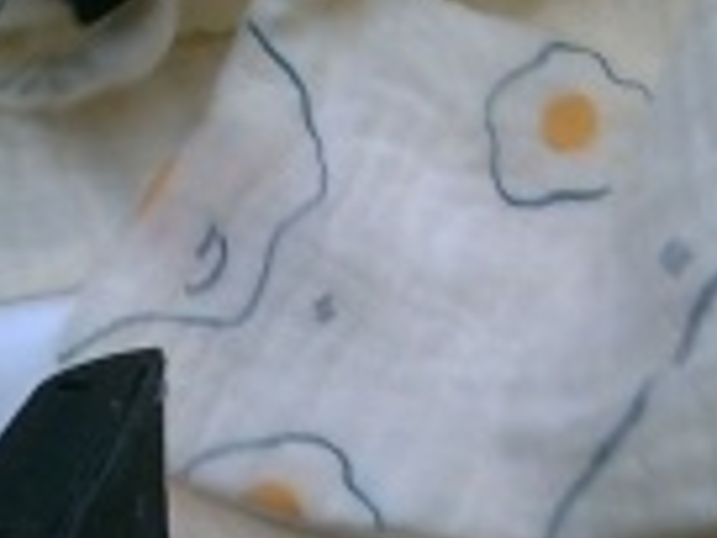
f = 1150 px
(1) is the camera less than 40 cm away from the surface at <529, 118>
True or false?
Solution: True.
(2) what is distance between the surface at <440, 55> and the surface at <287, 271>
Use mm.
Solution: 52 mm.
